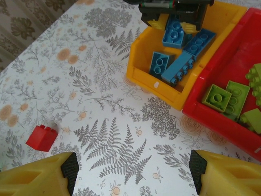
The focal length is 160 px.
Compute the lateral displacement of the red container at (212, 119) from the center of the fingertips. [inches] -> right: 4
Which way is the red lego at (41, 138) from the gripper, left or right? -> left
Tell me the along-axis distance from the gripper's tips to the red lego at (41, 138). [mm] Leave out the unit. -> 166
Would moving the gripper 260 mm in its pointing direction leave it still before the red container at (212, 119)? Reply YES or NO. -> NO
